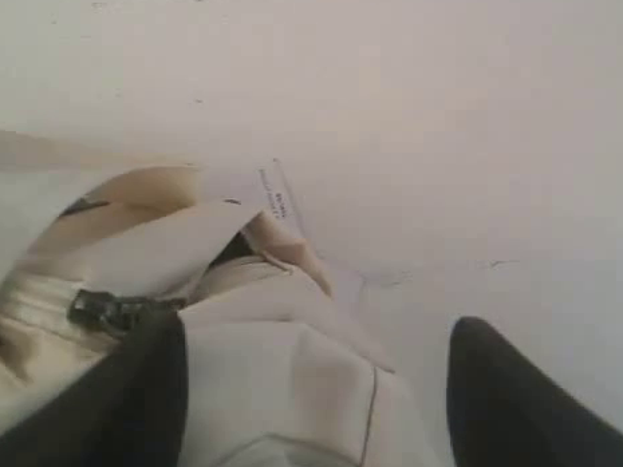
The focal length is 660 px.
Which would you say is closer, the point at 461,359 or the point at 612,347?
the point at 461,359

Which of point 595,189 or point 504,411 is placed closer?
point 504,411

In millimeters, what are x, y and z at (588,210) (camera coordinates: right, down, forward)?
(139, -12, 332)

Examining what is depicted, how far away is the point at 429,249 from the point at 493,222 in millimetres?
36

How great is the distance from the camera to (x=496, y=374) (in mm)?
97

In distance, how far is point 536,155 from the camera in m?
0.353

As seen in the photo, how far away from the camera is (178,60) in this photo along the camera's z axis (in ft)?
1.358

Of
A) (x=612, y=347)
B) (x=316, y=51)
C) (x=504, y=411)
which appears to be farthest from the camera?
(x=316, y=51)

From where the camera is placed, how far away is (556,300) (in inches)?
12.12

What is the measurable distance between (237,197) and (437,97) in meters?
0.131

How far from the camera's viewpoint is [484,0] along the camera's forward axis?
1.390 ft

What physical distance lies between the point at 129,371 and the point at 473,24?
0.374 meters

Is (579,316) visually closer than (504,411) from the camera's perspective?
No

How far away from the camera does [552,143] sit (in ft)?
1.170

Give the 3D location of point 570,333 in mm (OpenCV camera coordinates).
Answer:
(115, 44, 299)

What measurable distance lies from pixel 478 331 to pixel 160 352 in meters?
0.052

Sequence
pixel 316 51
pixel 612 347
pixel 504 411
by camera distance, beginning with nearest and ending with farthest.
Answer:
pixel 504 411
pixel 612 347
pixel 316 51

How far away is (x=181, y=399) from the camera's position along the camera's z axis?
0.118 meters

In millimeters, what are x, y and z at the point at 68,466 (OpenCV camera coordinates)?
(-26, 25, 73)

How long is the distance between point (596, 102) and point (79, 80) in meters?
0.309

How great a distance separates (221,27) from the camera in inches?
16.86

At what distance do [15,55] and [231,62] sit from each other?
14.3 centimetres

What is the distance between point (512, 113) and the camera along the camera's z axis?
0.370 m
